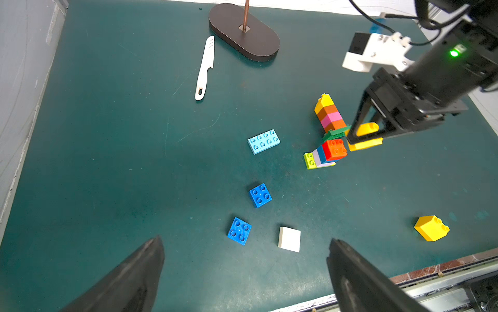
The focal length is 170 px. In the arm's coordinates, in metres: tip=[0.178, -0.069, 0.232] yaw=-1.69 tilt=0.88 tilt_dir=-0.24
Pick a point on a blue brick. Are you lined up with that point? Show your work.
Blue brick: pixel (239, 231)
Going straight down, the gripper lands at: (228, 237)
Offset right in the picture: about 0.019 m
Offset up in the picture: about 0.008 m
Picture right, in the arm's axes = (cos(yaw), sin(yaw)) = (cos(-1.69), sin(-1.69)) = (-0.119, -0.993)
Picture up, in the arm's axes = (-sin(yaw), cos(yaw)) = (0.993, -0.119)
Move = offset right * picture right + offset up * picture up = 0.019 * (-0.119, -0.993) + 0.008 * (0.993, -0.119) = (0.006, -0.020) m
New position = tip + move = (0.178, -0.069) + (0.006, -0.020) = (0.184, -0.089) m
Length of the move = sqrt(0.006^2 + (-0.020)^2) = 0.021 m
Lined up (within 0.02 m)? 0.021 >= 0.02, so no
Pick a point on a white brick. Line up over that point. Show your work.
White brick: pixel (289, 239)
Going straight down, the gripper lands at: (228, 237)
Offset right in the picture: about 0.105 m
Offset up in the picture: about -0.003 m
Picture right, in the arm's axes = (cos(yaw), sin(yaw)) = (cos(-1.69), sin(-1.69)) = (-0.119, -0.993)
Picture up, in the arm's axes = (-sin(yaw), cos(yaw)) = (0.993, -0.119)
Move = offset right * picture right + offset up * picture up = 0.105 * (-0.119, -0.993) + (-0.003) * (0.993, -0.119) = (-0.015, -0.104) m
New position = tip + move = (0.178, -0.069) + (-0.015, -0.104) = (0.163, -0.173) m
Length of the move = sqrt((-0.015)^2 + (-0.104)^2) = 0.105 m
Already lined up (within 0.02 m)? 0.105 >= 0.02, so no
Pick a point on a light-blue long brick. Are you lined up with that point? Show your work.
Light-blue long brick: pixel (263, 141)
Going straight down, the gripper lands at: (228, 237)
Offset right in the picture: about 0.069 m
Offset up in the picture: about 0.171 m
Picture right, in the arm's axes = (cos(yaw), sin(yaw)) = (cos(-1.69), sin(-1.69)) = (-0.119, -0.993)
Picture up, in the arm's axes = (-sin(yaw), cos(yaw)) = (0.993, -0.119)
Move = offset right * picture right + offset up * picture up = 0.069 * (-0.119, -0.993) + 0.171 * (0.993, -0.119) = (0.162, -0.089) m
New position = tip + move = (0.178, -0.069) + (0.162, -0.089) = (0.340, -0.158) m
Length of the move = sqrt(0.162^2 + (-0.089)^2) = 0.185 m
Lined up (within 0.02 m)? 0.185 >= 0.02, so no
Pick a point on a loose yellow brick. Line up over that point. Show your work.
Loose yellow brick: pixel (431, 228)
Going straight down, the gripper lands at: (228, 237)
Offset right in the picture: about 0.385 m
Offset up in the picture: about 0.011 m
Picture right, in the arm's axes = (cos(yaw), sin(yaw)) = (cos(-1.69), sin(-1.69)) = (-0.119, -0.993)
Picture up, in the arm's axes = (-sin(yaw), cos(yaw)) = (0.993, -0.119)
Move = offset right * picture right + offset up * picture up = 0.385 * (-0.119, -0.993) + 0.011 * (0.993, -0.119) = (-0.035, -0.384) m
New position = tip + move = (0.178, -0.069) + (-0.035, -0.384) = (0.143, -0.453) m
Length of the move = sqrt((-0.035)^2 + (-0.384)^2) = 0.386 m
Already lined up (within 0.02 m)? 0.386 >= 0.02, so no
